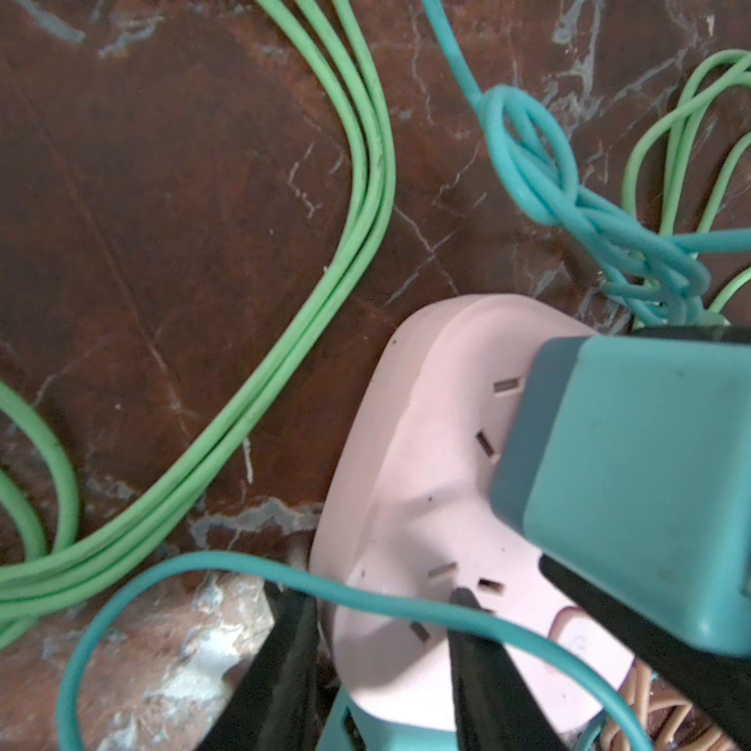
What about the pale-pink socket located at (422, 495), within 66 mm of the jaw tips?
Yes.
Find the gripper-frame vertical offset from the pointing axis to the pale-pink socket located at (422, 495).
25 mm up.
